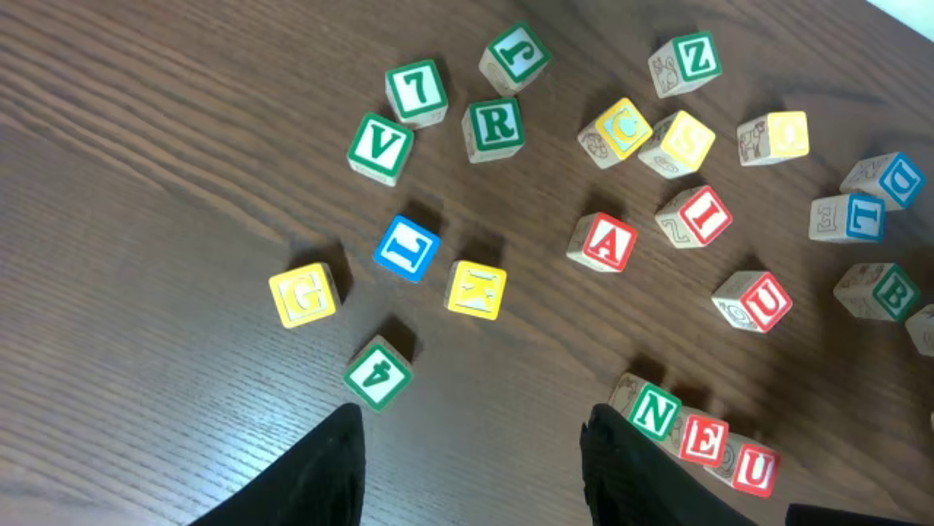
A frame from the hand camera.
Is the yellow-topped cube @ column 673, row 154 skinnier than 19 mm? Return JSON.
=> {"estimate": false}
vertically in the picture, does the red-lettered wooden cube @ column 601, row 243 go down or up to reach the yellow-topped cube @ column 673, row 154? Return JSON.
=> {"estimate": "up"}
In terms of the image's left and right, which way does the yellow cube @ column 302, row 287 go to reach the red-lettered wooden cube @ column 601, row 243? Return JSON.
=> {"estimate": "right"}
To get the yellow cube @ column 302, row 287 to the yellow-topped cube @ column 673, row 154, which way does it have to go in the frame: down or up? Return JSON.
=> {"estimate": "up"}
